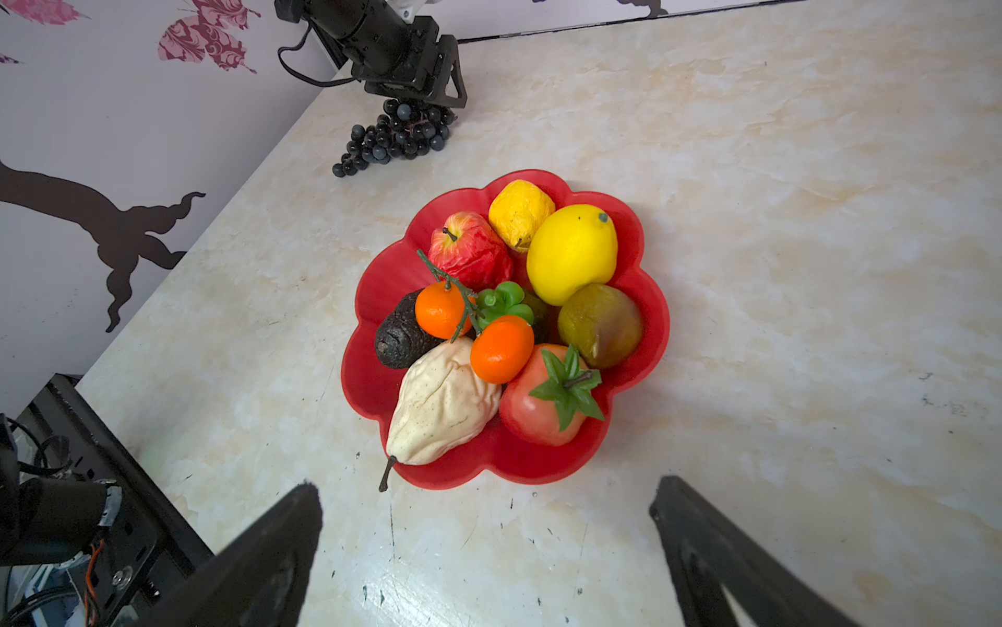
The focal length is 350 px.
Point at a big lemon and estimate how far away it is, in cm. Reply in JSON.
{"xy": [575, 246], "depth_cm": 23.7}
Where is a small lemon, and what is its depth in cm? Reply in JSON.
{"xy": [523, 205], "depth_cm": 28.8}
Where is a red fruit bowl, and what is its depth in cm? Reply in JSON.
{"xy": [534, 464], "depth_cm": 21.2}
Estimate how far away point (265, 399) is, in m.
0.367
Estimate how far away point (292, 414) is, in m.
0.347
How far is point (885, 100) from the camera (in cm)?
29.9
